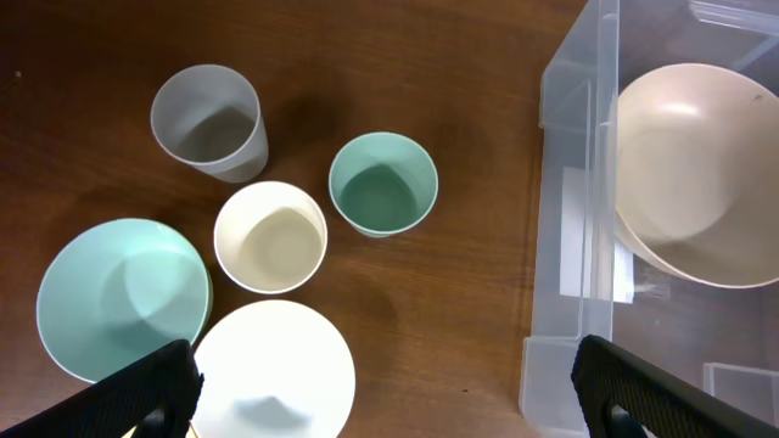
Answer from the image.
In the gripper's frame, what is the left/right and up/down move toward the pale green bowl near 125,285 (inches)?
8.8 inches left and 4.8 inches down
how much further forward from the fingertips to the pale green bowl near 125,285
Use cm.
about 20.1 centimetres
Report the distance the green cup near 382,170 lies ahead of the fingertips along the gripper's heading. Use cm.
about 26.6 centimetres
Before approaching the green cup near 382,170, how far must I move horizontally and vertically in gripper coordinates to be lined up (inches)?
0.3 inches left and 1.7 inches down
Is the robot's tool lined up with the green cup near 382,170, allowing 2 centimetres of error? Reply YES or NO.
NO
